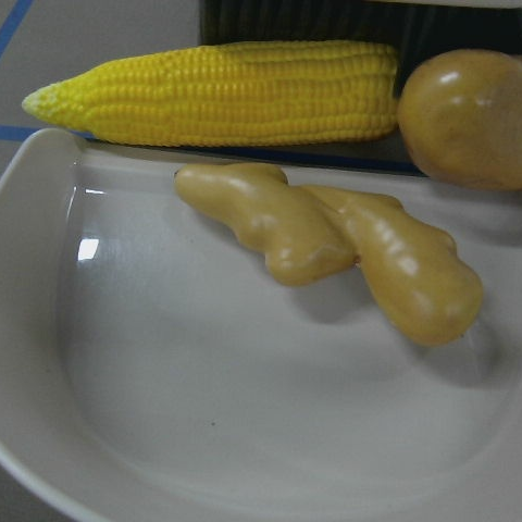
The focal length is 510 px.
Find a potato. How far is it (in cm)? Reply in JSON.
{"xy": [485, 113], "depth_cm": 19.2}
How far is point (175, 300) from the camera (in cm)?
21.5
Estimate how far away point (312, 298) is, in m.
0.217
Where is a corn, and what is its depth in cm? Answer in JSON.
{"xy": [243, 92], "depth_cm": 22.5}
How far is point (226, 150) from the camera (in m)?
0.259
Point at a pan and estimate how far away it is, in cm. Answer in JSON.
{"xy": [253, 412], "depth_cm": 19.1}
